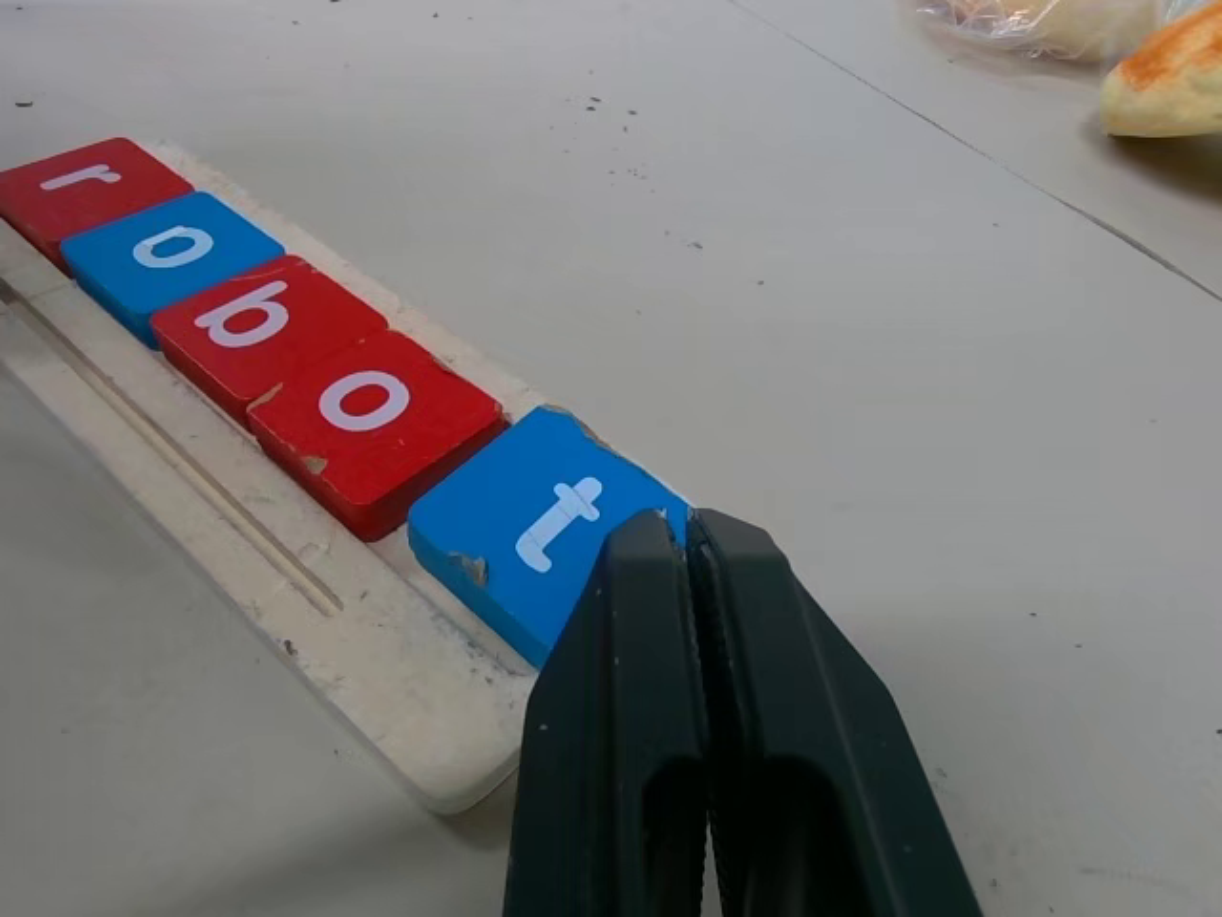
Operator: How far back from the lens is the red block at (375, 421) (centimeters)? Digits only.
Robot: 12.2
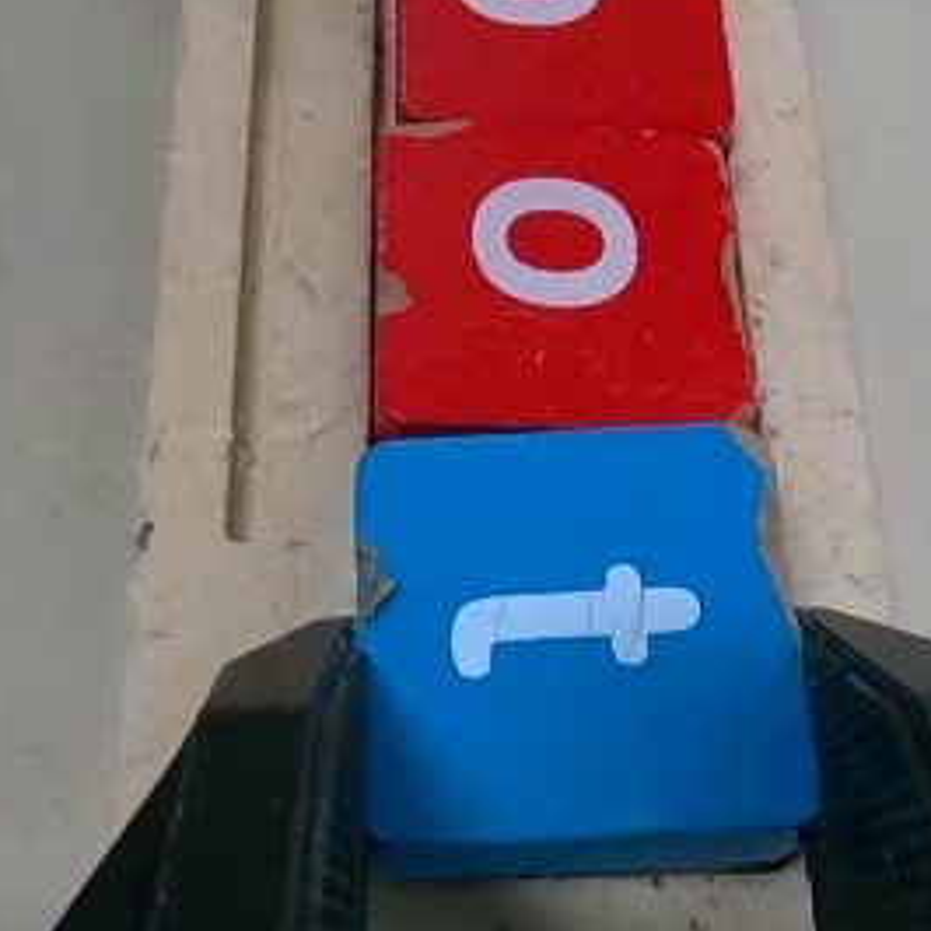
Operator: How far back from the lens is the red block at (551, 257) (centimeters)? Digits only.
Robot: 11.2
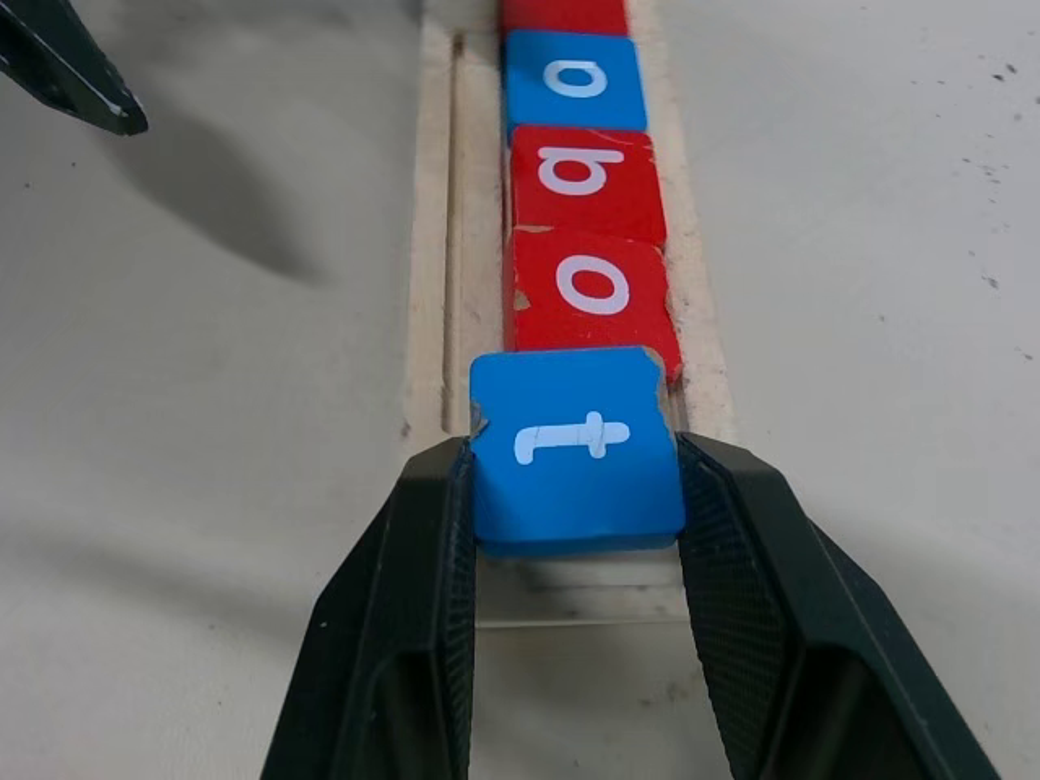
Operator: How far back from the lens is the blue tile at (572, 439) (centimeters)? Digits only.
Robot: 9.2
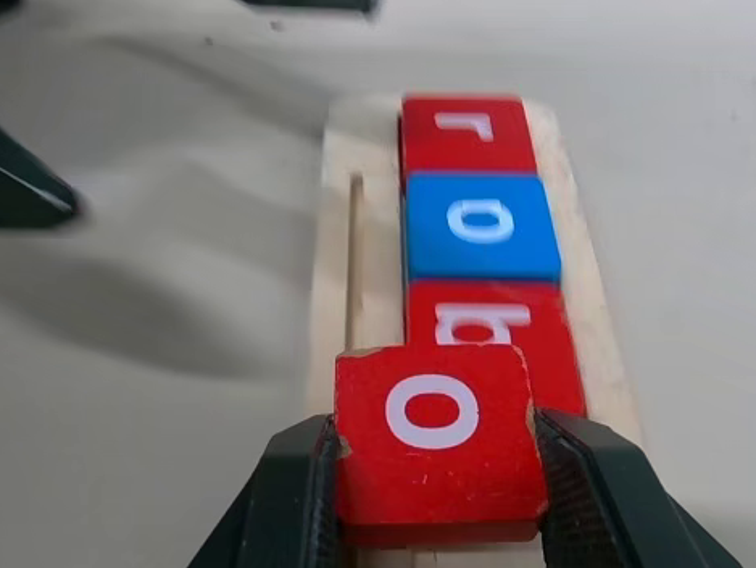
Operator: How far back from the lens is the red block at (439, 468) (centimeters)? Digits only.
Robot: 8.9
